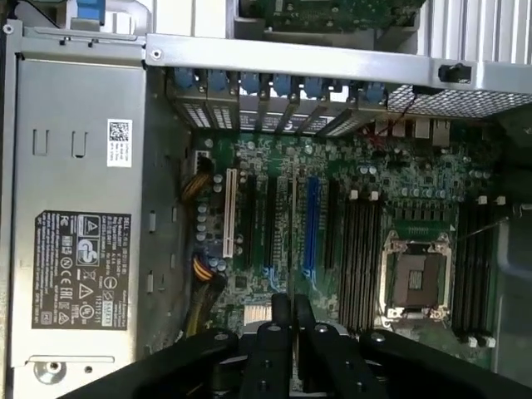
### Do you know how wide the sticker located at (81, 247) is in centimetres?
5.0

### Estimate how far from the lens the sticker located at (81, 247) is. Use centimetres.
17.5

